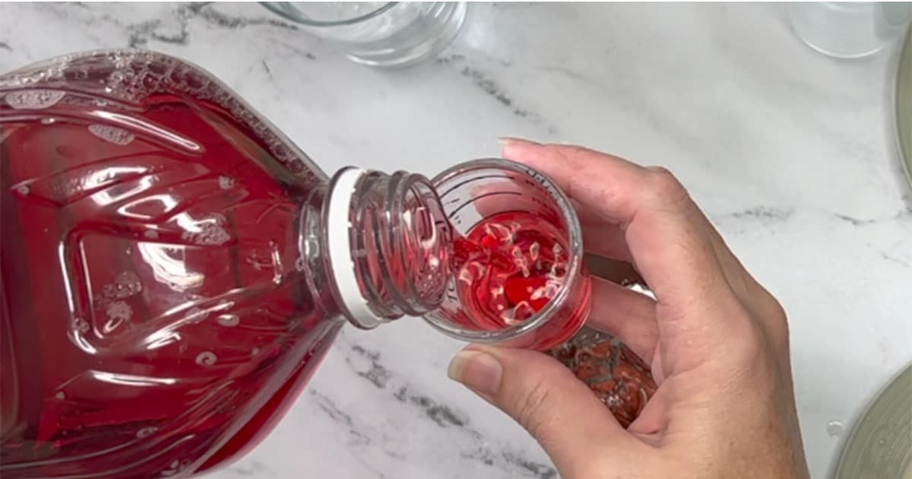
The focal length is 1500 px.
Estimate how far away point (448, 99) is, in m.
0.494
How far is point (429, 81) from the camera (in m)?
0.496
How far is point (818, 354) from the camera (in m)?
0.481
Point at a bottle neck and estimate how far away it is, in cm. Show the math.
Pixel: (378, 245)
Edge pixels: (334, 175), (420, 314)
Apparent size = sqrt((420 - 334)^2 + (314 - 175)^2) = 163 px
Real size: about 3.9 cm
Depth = focal length * real size / apparent size = 1500 * 3.9 / 163 = 35.9 cm
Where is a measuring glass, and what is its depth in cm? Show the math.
Pixel: (511, 197)
Edge pixels: (488, 159), (541, 348)
Apparent size = sqrt((541 - 488)^2 + (348 - 159)^2) = 196 px
Real size: about 5.5 cm
Depth = focal length * real size / apparent size = 1500 * 5.5 / 196 = 42.1 cm
